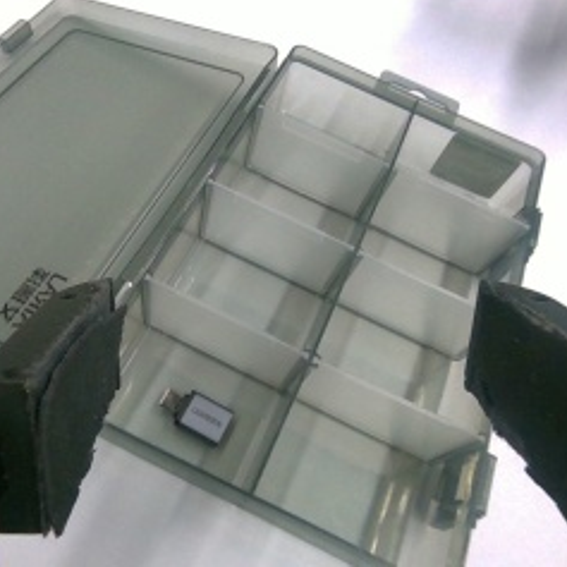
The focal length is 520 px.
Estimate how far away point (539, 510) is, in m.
0.20
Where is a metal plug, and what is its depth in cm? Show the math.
Position in the image: (199, 415)
Edges: (161, 396), (227, 429)
Size in pixels = sqrt((227 - 161)^2 + (429 - 396)^2) = 74 px
Real size ≈ 2.9 cm
Depth = focal length * real size / size in pixels = 520 * 2.9 / 74 = 20.4 cm
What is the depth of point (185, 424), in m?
0.19
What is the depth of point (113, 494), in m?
0.18
